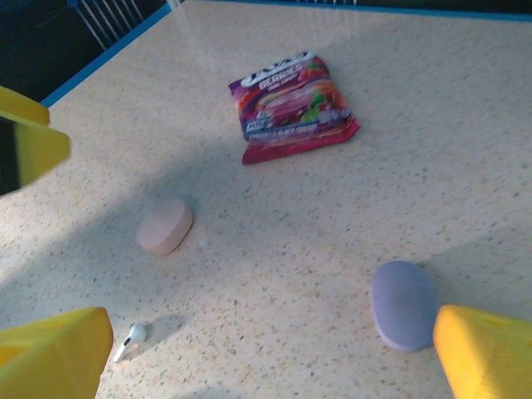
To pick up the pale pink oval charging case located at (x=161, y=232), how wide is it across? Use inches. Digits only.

2.2

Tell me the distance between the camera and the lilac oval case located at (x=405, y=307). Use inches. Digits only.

8.4

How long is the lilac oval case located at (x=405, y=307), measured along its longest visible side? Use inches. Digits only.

2.3

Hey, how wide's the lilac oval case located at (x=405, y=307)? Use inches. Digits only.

1.6

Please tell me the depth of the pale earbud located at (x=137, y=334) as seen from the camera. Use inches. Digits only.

10.5

